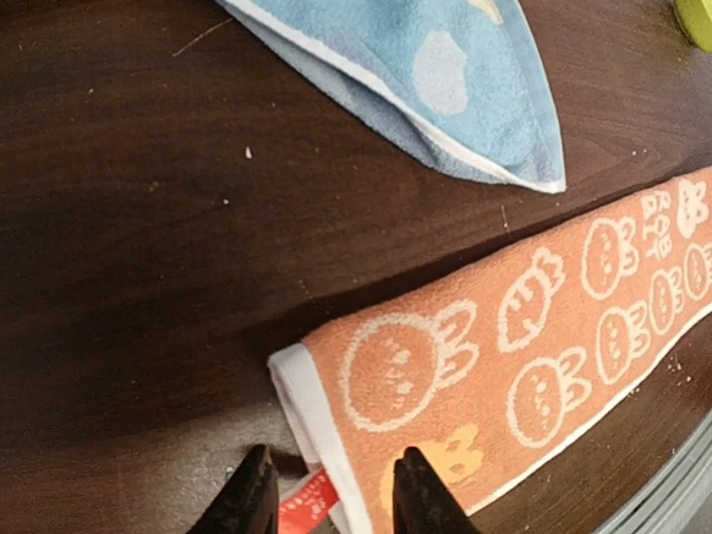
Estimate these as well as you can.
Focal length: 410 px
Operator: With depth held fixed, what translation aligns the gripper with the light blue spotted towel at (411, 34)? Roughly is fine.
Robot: You'd go 3 centimetres right and 11 centimetres up.
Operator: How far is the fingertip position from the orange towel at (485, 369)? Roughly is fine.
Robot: The fingertips are 11 centimetres from the orange towel at (485, 369).
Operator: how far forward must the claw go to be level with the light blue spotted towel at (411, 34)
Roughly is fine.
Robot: It's 12 centimetres.
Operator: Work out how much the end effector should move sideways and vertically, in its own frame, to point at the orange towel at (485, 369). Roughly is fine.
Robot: The sideways and vertical offset from the gripper's axis to the orange towel at (485, 369) is 7 centimetres right and 4 centimetres down.
